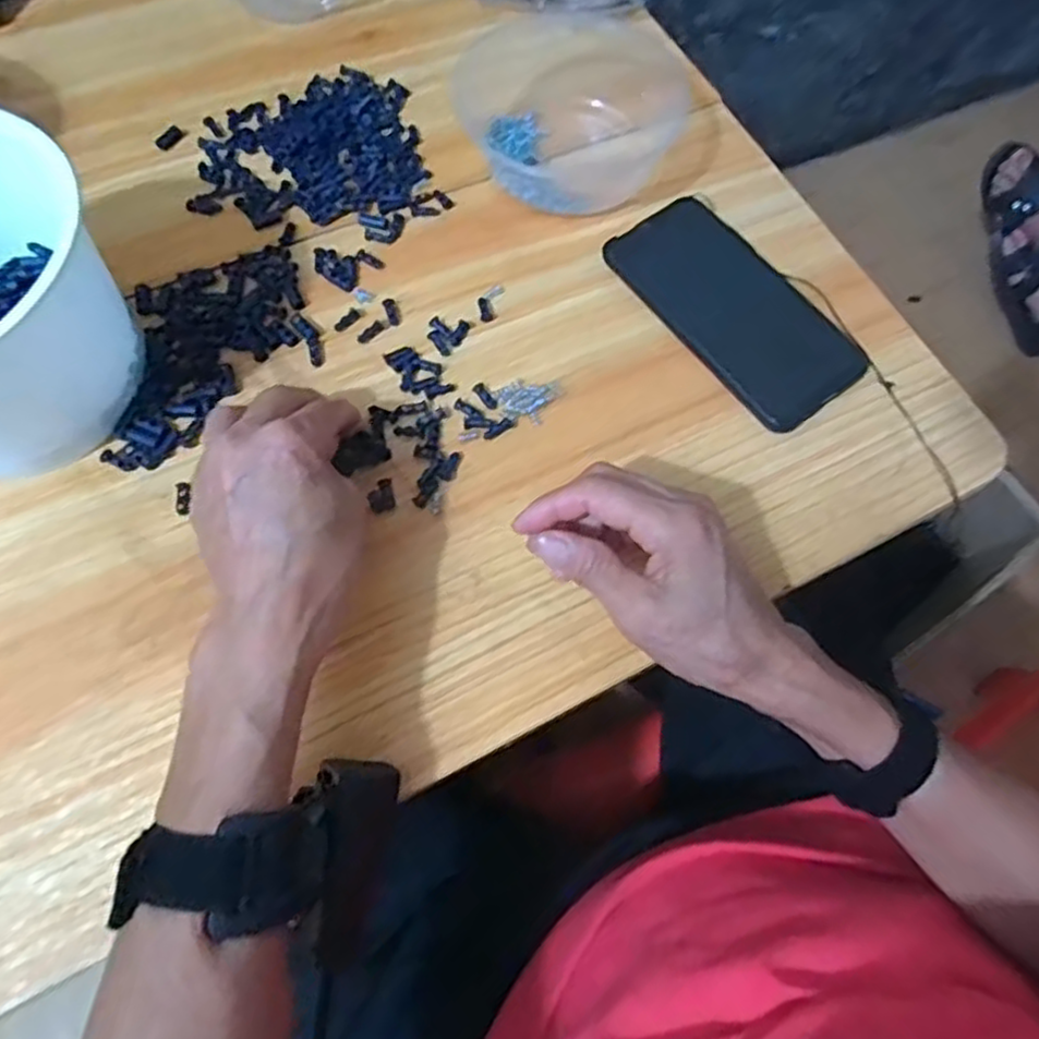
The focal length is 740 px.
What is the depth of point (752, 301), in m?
0.440
